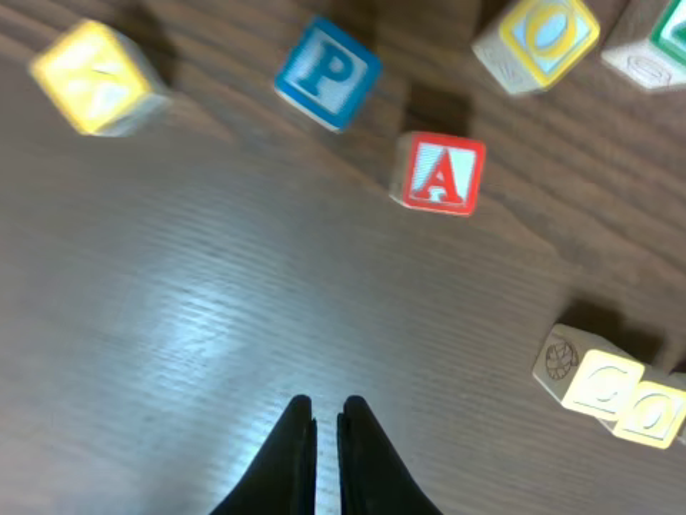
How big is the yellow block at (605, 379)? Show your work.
True size ≈ 2.9 cm
Endpoints: (588, 414), (617, 357)
Size in pixels = √((617 − 588)² + (414 − 357)²) = 64 px
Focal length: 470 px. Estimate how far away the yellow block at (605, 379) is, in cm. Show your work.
Distance = focal length × true size / size in pixels = 470 × 2.9 / 64 = 21.3 cm
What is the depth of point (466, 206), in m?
0.185
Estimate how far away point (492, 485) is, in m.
0.253
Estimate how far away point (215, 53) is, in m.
0.196
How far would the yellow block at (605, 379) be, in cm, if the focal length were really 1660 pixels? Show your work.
Distance = focal length × true size / size in pixels = 1660 × 2.9 / 64 = 75.2 cm
